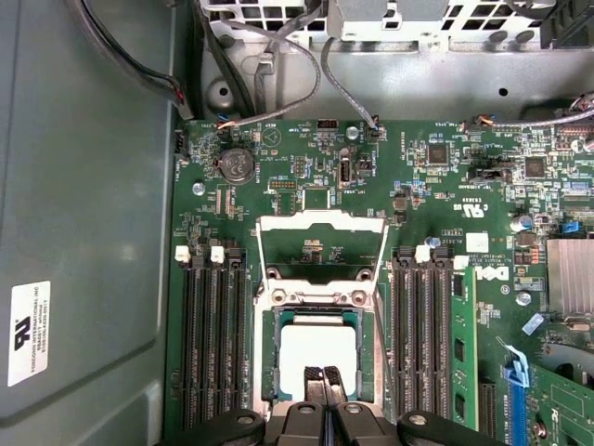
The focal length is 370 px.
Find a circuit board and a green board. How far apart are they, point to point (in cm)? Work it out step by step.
Circuit board: at (469, 203), depth ≈ 22.0 cm
Green board: at (409, 176), depth ≈ 22.3 cm
Difference in the image plane ≈ 3.9 cm
Depth difference = 22.3 - 22.0 = 0.3 cm
Total distance = sqrt(difference in the image plane^2 + depth difference^2) = sqrt(3.9^2 + 0.3^2) = 3.9 cm
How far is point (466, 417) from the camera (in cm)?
18.8
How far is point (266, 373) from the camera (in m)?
0.216
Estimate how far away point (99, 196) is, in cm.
15.4
